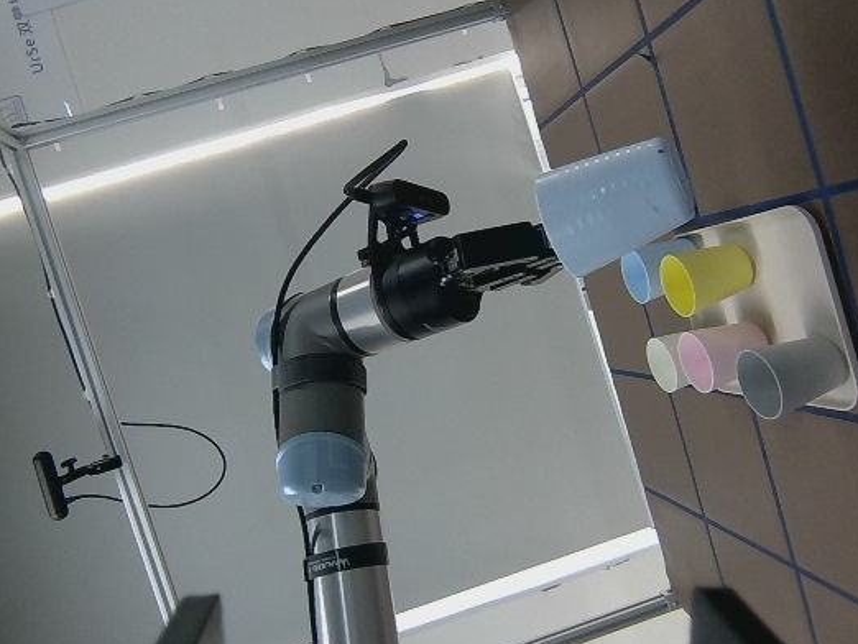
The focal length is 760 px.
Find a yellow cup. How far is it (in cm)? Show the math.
Position in the image: (697, 278)
Opposite edges: (700, 250), (716, 303)
Apparent span = √((716 − 700)² + (303 − 250)²) = 55 px
Real span ≈ 6.5 cm
Depth = focal length × real span ÷ apparent span = 760 × 6.5 ÷ 55 = 89.8 cm
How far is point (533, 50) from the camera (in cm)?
135.0
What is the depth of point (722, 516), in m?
1.177
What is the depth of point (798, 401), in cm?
77.4
